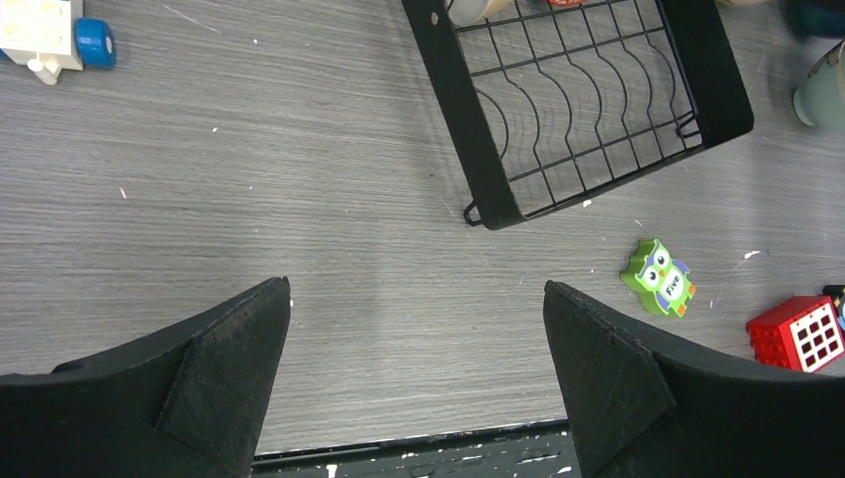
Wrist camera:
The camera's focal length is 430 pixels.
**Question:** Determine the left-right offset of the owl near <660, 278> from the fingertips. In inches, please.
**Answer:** 8.8 inches to the right

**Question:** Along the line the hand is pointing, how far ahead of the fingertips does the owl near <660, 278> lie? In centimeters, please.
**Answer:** 14.8 centimeters

